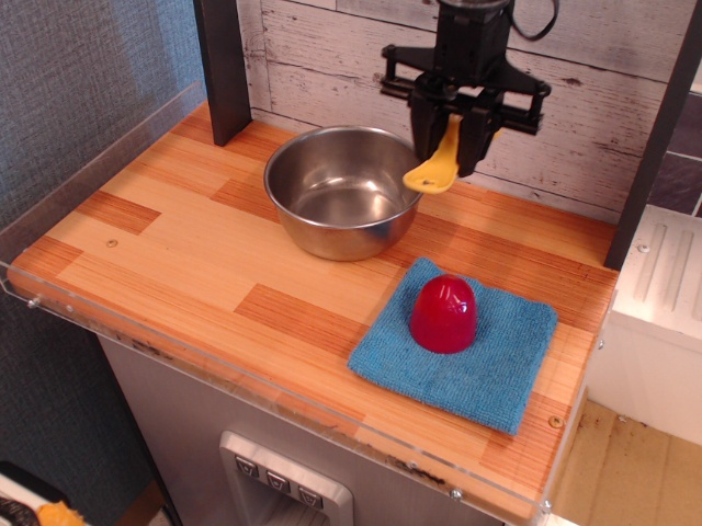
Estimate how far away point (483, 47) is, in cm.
36.1
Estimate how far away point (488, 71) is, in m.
0.384
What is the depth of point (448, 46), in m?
0.370
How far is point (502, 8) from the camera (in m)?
0.347
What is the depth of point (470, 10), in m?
0.342
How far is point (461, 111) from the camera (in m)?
0.400
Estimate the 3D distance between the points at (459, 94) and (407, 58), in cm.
3.8
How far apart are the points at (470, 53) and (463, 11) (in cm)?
2.8
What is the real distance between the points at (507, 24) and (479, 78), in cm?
3.9
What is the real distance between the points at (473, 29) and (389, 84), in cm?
7.3
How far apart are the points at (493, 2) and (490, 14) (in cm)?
0.6
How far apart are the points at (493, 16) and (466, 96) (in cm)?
5.5
